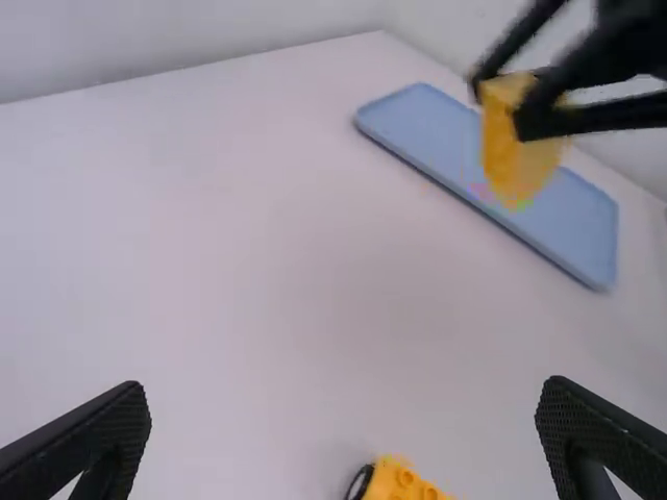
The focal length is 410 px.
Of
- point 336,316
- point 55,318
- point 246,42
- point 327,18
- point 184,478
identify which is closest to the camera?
point 184,478

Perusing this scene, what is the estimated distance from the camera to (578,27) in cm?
65.2

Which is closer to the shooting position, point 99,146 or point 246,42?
point 99,146

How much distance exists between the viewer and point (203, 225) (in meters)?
0.328

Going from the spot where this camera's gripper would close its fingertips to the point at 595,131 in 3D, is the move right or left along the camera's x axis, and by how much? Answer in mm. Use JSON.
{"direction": "right", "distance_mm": 92}

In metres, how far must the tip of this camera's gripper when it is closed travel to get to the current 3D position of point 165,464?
0.165

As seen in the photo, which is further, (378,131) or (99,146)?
(378,131)

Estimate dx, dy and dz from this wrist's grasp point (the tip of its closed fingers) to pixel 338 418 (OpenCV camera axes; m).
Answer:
(-0.003, 0.071, 0.165)

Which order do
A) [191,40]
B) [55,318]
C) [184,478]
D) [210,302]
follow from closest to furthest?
1. [184,478]
2. [55,318]
3. [210,302]
4. [191,40]

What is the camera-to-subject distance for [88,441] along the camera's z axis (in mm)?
73

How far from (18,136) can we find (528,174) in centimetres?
37.3

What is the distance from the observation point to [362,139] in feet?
1.704

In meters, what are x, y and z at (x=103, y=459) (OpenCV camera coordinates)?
(-0.048, 0.042, 0.081)

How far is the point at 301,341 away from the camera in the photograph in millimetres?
288

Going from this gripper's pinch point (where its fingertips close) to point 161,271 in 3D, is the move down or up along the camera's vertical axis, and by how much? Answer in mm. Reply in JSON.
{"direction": "up", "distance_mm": 22}

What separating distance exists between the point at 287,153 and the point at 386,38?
572mm

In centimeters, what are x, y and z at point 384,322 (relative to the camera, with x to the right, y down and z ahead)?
(3.3, 5.5, 32.7)

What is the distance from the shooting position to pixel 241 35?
1.841ft

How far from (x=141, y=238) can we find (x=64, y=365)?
105 millimetres

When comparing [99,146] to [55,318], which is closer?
[55,318]

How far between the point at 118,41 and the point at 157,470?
415 millimetres

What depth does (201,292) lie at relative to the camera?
286 millimetres

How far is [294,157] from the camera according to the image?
1.433ft

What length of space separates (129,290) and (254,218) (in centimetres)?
12.1

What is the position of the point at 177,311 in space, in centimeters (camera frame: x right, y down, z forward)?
(-10.9, 3.8, 26.9)

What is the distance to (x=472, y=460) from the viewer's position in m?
0.273

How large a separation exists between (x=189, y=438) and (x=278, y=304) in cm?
10.9
